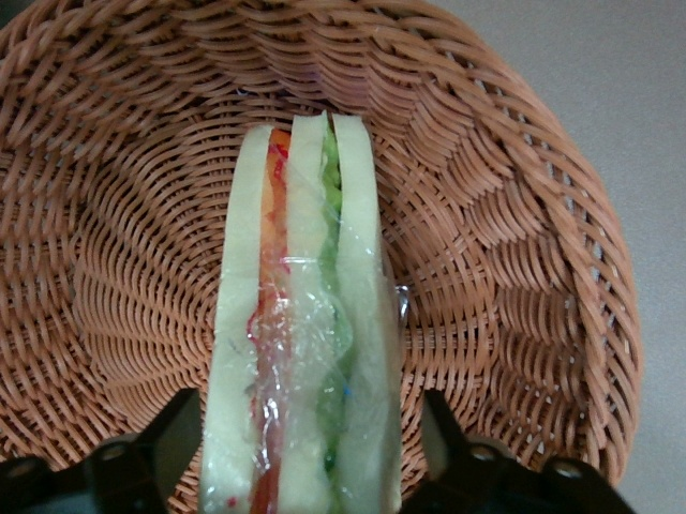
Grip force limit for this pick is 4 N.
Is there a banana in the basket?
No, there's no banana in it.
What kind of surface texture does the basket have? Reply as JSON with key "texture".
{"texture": "woven"}
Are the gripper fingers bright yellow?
No, they're black.
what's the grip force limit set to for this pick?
The grip force limit is 4 N.
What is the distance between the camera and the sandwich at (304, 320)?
Roughly 109 millimeters
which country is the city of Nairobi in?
Kenya
